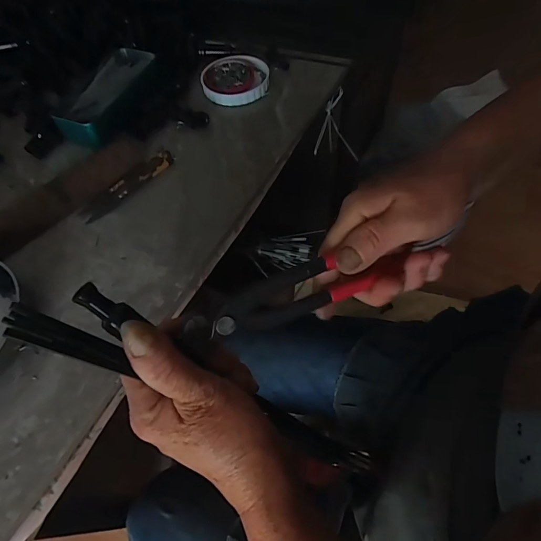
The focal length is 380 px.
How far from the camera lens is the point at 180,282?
353 millimetres

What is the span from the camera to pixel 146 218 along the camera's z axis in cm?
39.7

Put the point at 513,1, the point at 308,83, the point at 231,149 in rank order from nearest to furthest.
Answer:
the point at 231,149
the point at 308,83
the point at 513,1

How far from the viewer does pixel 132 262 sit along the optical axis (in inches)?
14.58

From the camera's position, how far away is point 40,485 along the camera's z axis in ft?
0.90

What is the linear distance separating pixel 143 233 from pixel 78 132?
171mm

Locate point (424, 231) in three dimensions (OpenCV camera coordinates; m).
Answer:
(0.098, -0.025, 0.240)

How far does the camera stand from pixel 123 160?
43.6cm

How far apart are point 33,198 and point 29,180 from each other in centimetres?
6.8

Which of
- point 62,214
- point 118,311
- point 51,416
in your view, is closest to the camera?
point 118,311

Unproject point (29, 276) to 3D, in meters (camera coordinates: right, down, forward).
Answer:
(-0.237, 0.005, 0.370)

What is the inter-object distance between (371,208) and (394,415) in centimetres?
27.1

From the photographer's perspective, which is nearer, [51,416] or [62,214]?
[51,416]

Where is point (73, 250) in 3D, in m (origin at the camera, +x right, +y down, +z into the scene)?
(-0.202, -0.020, 0.386)

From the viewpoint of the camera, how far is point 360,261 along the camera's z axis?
24.4 cm

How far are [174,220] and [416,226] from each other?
0.24m

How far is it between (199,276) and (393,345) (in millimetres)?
255

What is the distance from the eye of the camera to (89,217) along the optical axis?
0.41 m

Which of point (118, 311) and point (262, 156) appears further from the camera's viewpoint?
point (262, 156)

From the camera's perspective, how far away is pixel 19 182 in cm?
44.5

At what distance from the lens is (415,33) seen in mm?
713

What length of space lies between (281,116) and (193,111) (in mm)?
113

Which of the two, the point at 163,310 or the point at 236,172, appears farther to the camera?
the point at 236,172
